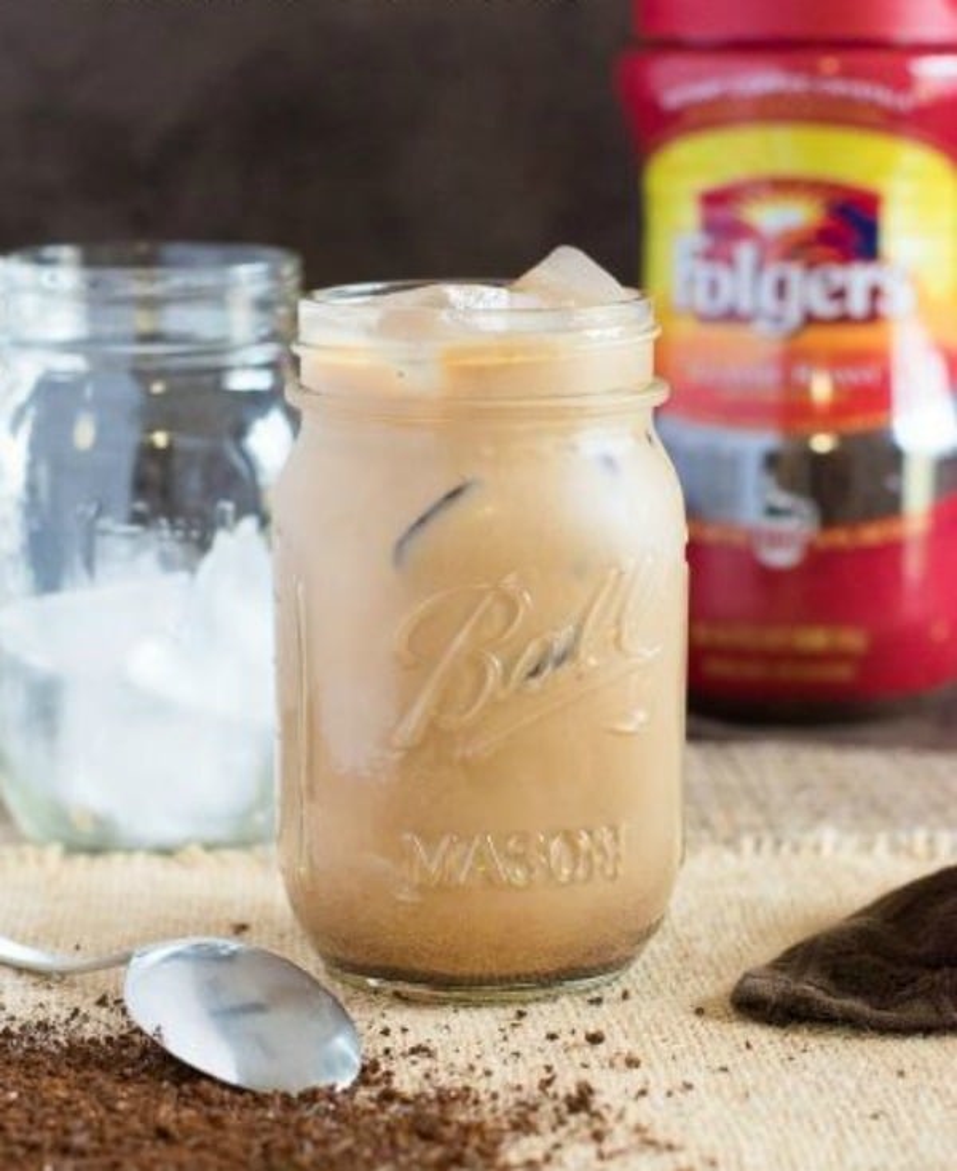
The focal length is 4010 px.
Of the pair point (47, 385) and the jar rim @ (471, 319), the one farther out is point (47, 385).
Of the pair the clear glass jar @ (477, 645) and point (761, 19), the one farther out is point (761, 19).
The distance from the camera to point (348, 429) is 77 cm.
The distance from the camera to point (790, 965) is 79 cm.
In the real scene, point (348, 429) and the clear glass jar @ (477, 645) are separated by 5 cm, point to point.
